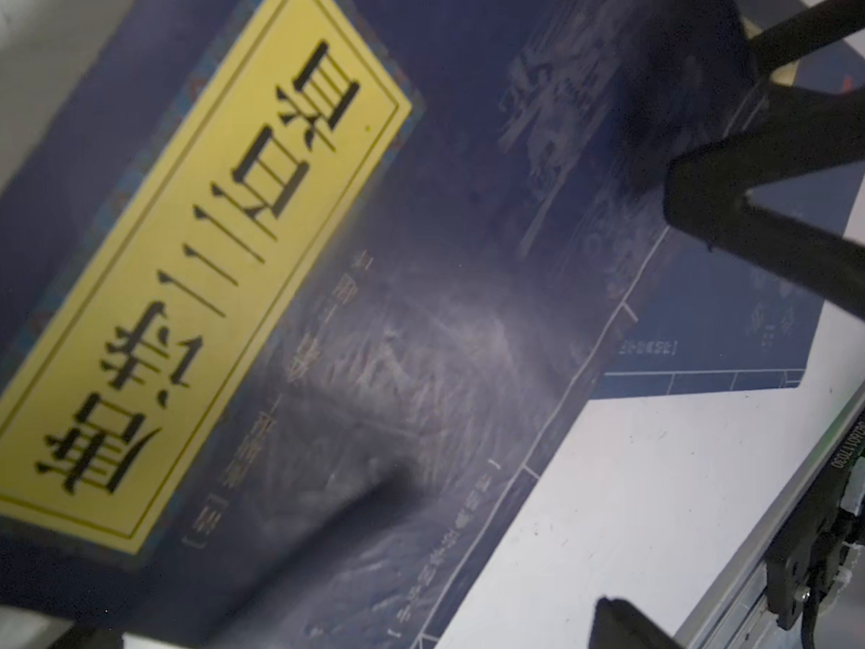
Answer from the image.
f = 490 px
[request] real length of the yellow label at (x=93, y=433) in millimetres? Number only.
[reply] 89
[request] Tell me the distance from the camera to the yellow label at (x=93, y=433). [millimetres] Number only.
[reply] 76
